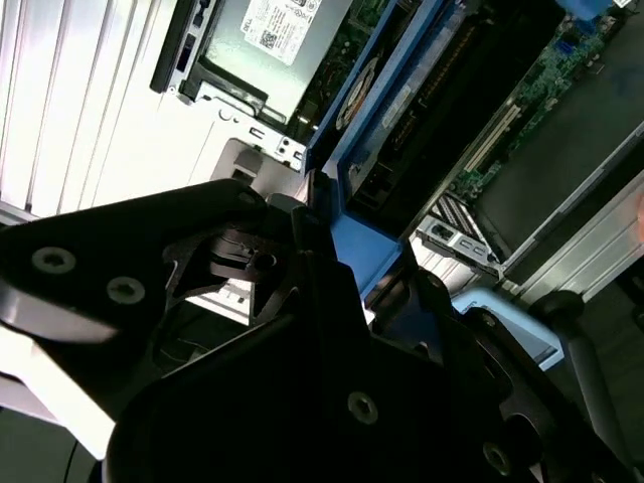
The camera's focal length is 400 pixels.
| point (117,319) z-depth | 64 mm |
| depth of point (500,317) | 578 mm |
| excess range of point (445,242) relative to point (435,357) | 255 mm |
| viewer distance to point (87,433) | 65 mm |
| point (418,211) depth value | 136 mm |
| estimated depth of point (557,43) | 401 mm |
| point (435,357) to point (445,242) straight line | 269 mm |
